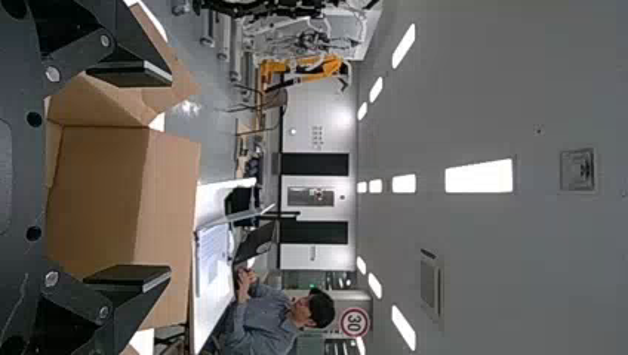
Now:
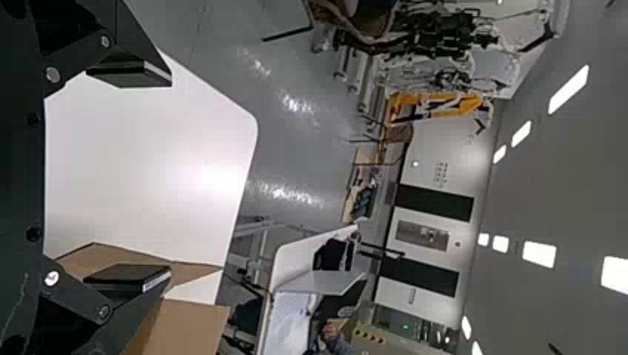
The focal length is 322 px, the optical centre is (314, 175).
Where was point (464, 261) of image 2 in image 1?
[350, 210]
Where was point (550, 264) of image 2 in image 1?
[413, 189]
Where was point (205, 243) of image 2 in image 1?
hidden
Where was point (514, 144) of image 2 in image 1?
[372, 100]
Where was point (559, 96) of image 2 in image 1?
[398, 52]
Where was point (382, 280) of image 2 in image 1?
[283, 246]
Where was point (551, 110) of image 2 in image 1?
[394, 65]
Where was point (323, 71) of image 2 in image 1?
[189, 37]
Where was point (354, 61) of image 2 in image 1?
[218, 26]
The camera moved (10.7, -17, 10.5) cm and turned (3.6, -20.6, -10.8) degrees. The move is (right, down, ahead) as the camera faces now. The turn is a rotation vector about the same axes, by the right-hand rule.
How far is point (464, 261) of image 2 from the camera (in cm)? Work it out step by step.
In image 1: (350, 210)
Lens distortion: small
With the camera's turn undone = (350, 210) rotated by (-3.6, 20.6, 10.8) degrees = (468, 255)
Disparity in y = 255 - 261 = -6 px, too small to triangulate
Depth ~ 821.8 cm
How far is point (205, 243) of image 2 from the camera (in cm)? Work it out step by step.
In image 1: hidden, so can't triangulate
Depth ~ 52.7 cm
